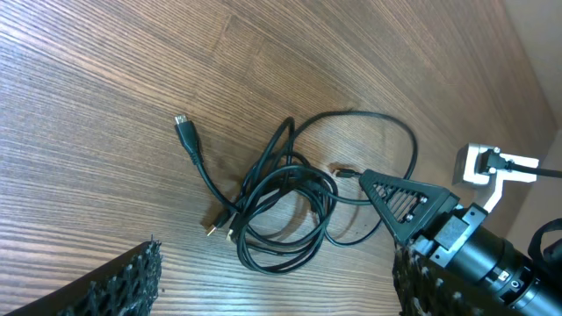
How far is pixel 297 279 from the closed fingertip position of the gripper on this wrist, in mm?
316

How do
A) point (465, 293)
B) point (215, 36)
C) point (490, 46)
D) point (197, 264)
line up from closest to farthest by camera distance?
point (465, 293)
point (215, 36)
point (197, 264)
point (490, 46)

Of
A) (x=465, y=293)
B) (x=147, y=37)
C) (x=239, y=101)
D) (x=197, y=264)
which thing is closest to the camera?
(x=465, y=293)

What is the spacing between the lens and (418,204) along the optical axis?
0.26m

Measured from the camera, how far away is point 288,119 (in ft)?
1.01

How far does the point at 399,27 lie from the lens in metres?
0.36

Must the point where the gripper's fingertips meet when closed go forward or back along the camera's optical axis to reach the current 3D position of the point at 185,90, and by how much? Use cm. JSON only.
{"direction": "forward", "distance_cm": 14.9}

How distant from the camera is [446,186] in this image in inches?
20.93

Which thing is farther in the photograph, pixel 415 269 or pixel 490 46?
pixel 490 46

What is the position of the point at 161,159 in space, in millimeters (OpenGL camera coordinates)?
(-106, 0, -249)

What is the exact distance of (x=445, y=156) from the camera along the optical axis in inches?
19.66

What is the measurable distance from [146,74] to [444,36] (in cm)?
40.7

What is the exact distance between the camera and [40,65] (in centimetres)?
19.1

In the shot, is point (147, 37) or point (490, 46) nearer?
point (147, 37)

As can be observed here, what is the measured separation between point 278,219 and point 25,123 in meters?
0.24

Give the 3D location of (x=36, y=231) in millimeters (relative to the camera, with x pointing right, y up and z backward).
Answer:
(-187, -55, -215)

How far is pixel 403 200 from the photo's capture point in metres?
0.27

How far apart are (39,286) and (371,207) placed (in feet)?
1.27

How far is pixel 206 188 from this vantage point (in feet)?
0.92

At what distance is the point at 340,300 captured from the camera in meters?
0.45

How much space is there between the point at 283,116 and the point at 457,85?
33.5 centimetres

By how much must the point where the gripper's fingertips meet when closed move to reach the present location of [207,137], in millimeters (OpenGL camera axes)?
(-68, 54, -171)

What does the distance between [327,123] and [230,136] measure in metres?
0.12

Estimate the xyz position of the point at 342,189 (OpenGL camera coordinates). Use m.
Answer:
(0.082, -0.041, -0.382)

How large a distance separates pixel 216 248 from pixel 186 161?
0.10 metres

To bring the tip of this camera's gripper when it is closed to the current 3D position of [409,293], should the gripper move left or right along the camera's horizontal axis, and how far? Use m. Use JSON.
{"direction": "right", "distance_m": 0.040}

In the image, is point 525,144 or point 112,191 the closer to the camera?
point 112,191
